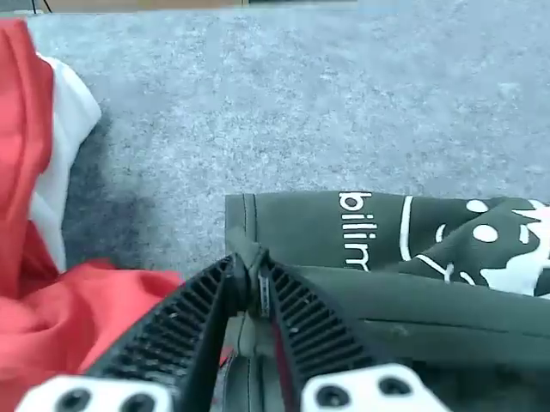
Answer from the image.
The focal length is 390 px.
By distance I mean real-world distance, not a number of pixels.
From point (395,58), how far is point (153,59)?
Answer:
19.2 cm.
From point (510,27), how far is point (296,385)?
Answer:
34.0 cm.
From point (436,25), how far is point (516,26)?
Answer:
6.2 cm.
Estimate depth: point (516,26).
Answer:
30.5 cm.
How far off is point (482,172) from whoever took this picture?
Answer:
25.1 cm.
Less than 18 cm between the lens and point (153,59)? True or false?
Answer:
False.
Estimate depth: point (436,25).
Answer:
31.1 cm.
